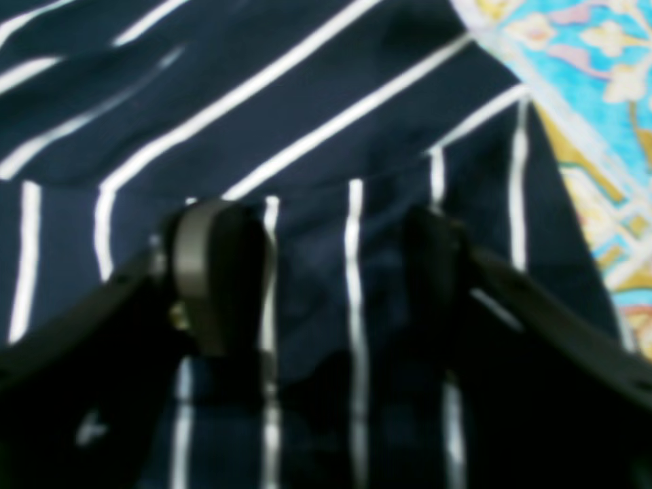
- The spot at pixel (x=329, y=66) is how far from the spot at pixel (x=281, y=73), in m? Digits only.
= 0.016
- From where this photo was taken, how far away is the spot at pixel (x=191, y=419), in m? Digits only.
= 0.110
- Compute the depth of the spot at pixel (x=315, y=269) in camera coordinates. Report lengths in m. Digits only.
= 0.116
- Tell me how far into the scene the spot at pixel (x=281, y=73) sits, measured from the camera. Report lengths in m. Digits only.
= 0.121
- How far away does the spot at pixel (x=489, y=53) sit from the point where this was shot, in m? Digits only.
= 0.124
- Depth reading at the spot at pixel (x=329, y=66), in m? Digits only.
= 0.122
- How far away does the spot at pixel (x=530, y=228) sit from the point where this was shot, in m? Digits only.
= 0.121
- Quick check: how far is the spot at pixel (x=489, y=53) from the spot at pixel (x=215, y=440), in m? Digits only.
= 0.150
